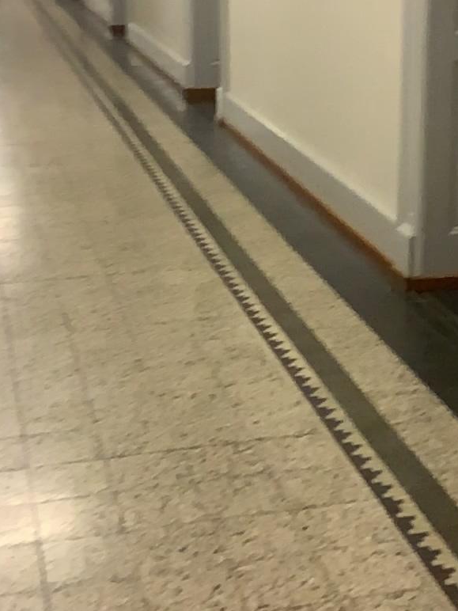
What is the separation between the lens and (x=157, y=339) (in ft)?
13.7

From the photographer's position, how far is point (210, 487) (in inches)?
127

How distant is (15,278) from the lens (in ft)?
15.5

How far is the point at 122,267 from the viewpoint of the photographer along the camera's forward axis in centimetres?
484

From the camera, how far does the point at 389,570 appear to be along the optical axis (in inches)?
111

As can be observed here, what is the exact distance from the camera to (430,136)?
14.6 feet

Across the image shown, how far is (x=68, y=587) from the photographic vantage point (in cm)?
278

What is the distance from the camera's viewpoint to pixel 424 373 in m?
3.88
